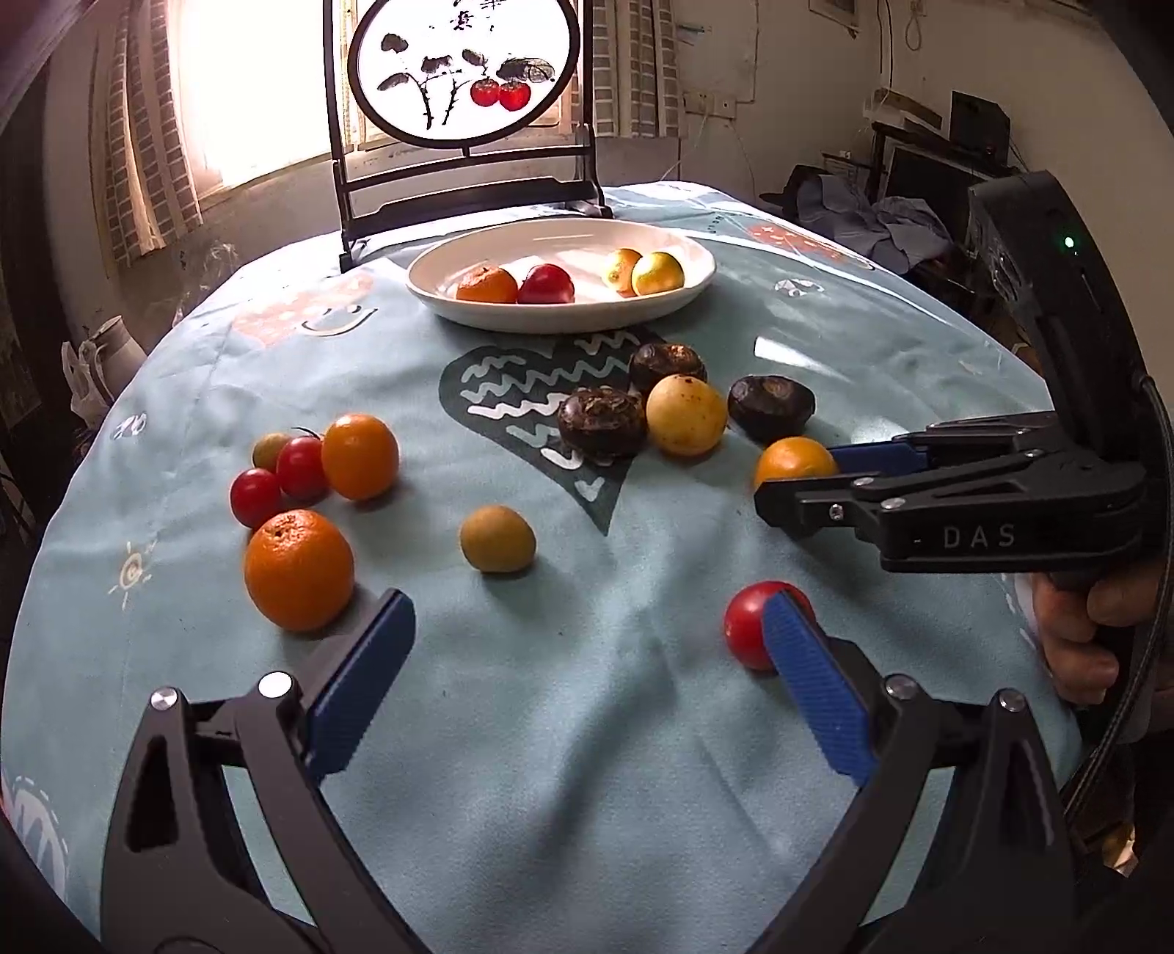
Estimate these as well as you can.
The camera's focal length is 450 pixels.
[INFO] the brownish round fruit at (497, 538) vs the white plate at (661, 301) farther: The white plate.
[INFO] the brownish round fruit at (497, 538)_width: 2.8 cm.
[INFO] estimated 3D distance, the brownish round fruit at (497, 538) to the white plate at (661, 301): 18.9 cm.
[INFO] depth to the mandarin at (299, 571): 12.9 cm.
